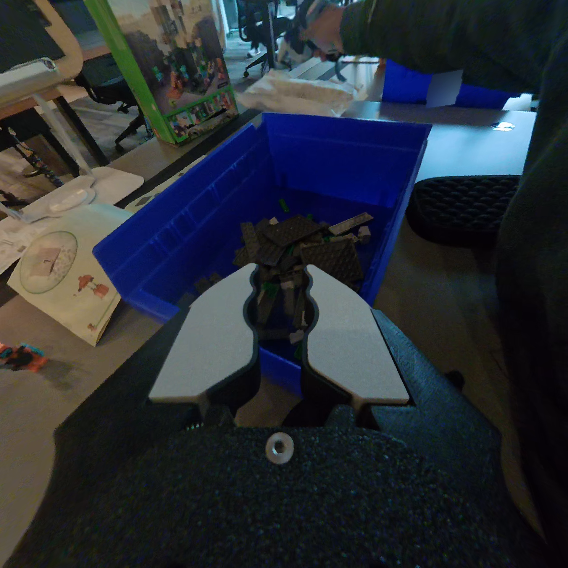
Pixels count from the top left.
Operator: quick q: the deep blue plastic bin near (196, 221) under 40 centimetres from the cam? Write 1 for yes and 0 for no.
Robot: 1
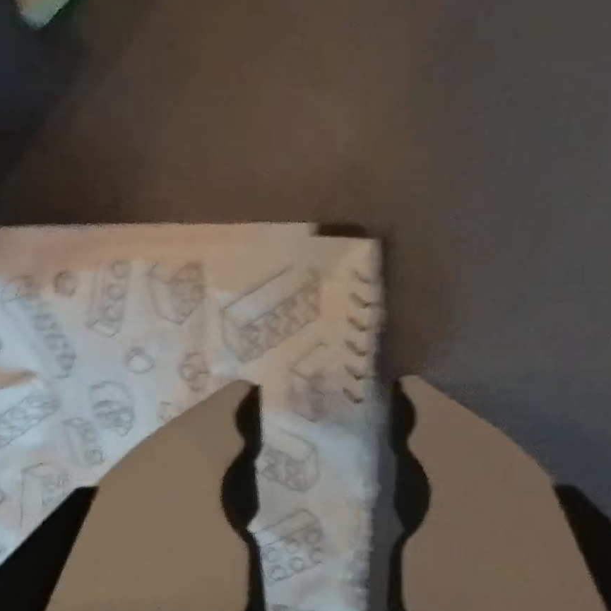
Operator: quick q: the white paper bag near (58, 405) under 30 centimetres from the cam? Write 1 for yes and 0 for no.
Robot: 1
